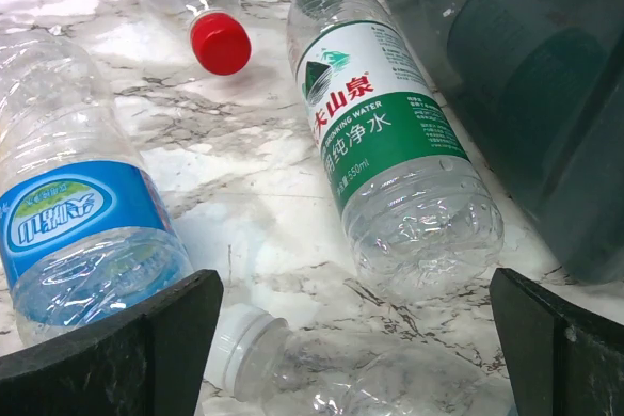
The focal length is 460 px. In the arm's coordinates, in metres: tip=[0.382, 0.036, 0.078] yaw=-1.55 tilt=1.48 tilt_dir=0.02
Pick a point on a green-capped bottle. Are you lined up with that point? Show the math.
Green-capped bottle: pixel (421, 220)
Where the gripper would land, going straight down: (360, 348)
Gap right in the image ≈ 0.026 m
Gap up in the image ≈ 0.028 m
Image right, in the arm's axes = (cos(yaw), sin(yaw)) = (cos(-1.55), sin(-1.55)) = (0.021, -1.000)
Image up, in the arm's axes = (-sin(yaw), cos(yaw)) = (1.000, 0.021)
Move = gap right × image right + gap up × image up = 0.026 × (0.021, -1.000) + 0.028 × (1.000, 0.021) = (0.029, -0.025) m
New position = tip + move = (0.382, 0.036) + (0.029, -0.025) = (0.411, 0.011) m
Distance to move = √(0.029² + (-0.025)²) = 0.038 m
Lined up (within 0.02 m)? 0.038 ≥ 0.02, so no
